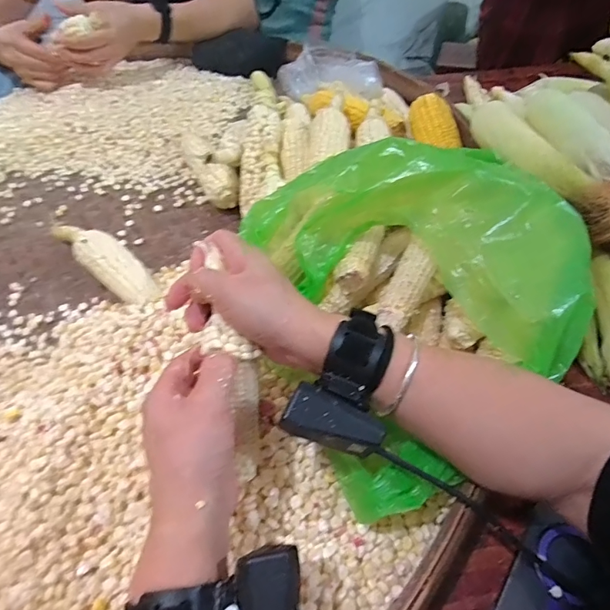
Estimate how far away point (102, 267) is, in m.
0.505
